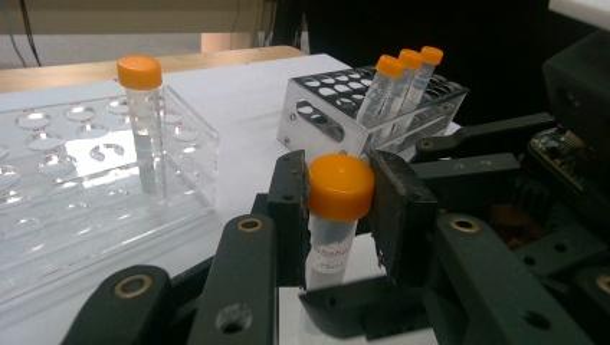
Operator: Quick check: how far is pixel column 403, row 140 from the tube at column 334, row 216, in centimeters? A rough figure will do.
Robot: Looks like 29 cm.
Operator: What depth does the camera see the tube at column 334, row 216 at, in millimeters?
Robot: The tube at column 334, row 216 sits about 99 mm away.
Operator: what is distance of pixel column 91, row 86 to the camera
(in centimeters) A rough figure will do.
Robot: Roughly 35 cm from the viewpoint.
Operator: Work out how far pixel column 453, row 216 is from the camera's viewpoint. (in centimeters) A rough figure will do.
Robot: About 7 cm.
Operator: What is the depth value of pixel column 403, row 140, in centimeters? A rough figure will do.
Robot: Around 36 cm.
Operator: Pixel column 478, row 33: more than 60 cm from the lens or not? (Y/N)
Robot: Y
